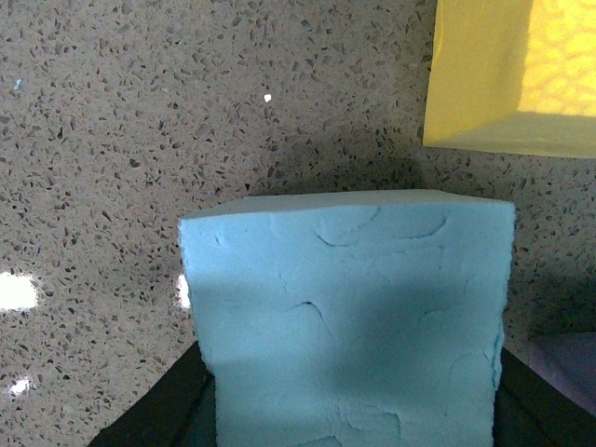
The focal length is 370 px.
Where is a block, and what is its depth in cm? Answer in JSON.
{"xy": [346, 307], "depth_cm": 6.8}
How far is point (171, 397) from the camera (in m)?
0.066
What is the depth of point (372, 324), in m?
0.068
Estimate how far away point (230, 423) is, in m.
0.073
